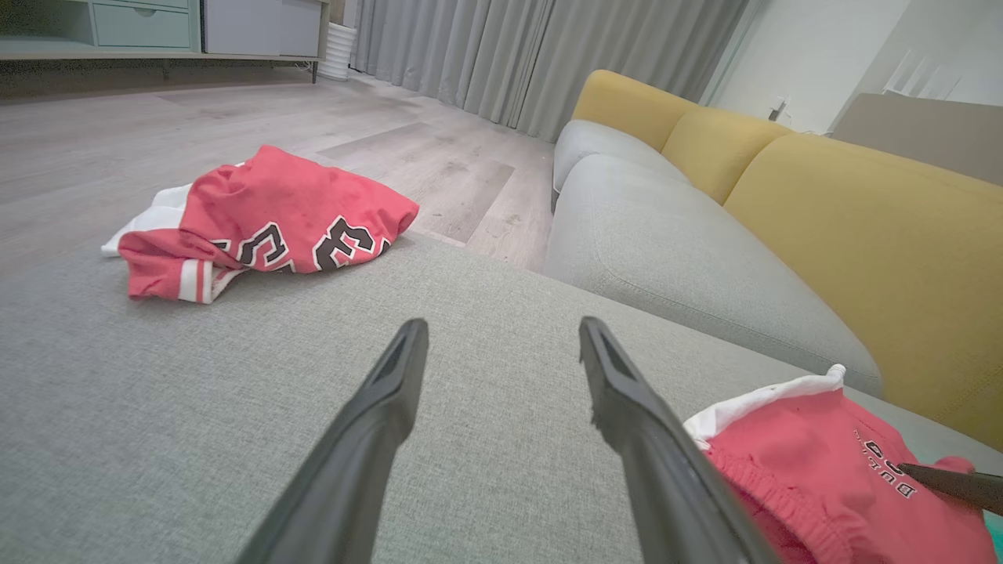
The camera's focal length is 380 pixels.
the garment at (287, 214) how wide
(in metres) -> 0.079 m
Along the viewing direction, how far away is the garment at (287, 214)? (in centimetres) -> 27.5 cm
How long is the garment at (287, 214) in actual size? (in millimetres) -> 220 mm
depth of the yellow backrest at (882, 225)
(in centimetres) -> 78.4 cm
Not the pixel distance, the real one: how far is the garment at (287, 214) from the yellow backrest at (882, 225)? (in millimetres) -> 1100 mm
